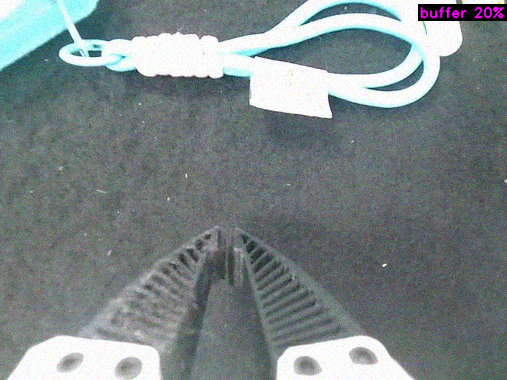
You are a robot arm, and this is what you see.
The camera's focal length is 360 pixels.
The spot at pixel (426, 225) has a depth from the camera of 15.8 cm.
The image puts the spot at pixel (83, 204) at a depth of 15.8 cm.
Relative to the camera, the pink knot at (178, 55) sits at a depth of 15.9 cm.
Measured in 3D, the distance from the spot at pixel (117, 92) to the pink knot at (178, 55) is 3.3 cm.
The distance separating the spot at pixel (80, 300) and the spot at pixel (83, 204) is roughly 4.1 cm.
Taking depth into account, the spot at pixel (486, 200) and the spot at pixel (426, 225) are 3.0 cm apart.
